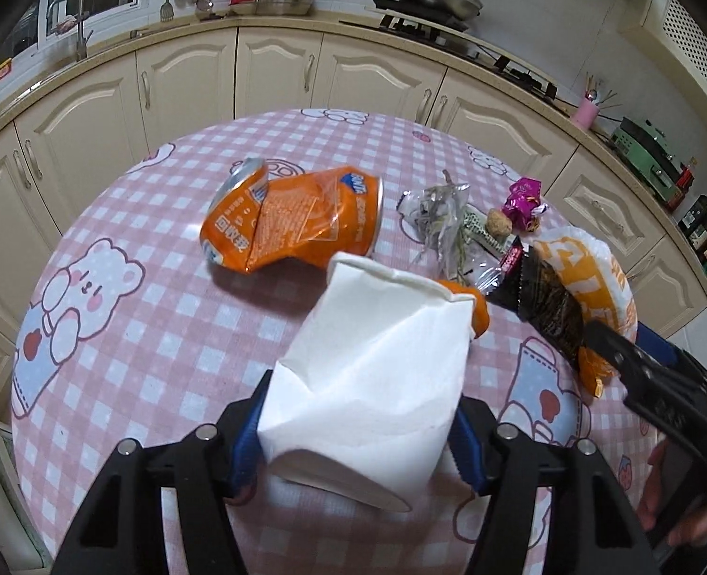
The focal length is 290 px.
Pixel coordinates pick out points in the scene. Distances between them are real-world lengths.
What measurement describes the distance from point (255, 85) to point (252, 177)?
108.3 cm

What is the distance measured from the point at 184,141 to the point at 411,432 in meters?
0.295

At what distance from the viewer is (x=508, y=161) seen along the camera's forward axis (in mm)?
675

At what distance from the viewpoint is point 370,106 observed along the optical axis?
76.7 cm

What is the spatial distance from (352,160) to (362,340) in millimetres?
190

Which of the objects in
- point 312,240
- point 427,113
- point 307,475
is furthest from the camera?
point 427,113

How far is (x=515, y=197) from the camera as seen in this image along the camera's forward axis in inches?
8.59

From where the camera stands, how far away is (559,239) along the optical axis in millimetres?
145

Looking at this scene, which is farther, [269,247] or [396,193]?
[396,193]

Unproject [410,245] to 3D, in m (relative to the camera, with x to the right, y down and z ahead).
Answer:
(0.037, -0.028, 0.189)

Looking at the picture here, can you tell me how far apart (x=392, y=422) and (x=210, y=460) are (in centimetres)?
5.4

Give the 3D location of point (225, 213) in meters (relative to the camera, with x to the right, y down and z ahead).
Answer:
(-0.059, -0.035, 0.124)

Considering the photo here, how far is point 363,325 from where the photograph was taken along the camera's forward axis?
0.329 ft

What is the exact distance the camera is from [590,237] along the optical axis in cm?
12.7

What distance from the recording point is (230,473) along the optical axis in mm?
60

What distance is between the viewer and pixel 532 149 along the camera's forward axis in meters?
0.611

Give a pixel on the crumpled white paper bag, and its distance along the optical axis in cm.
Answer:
[372, 362], 9.3 cm
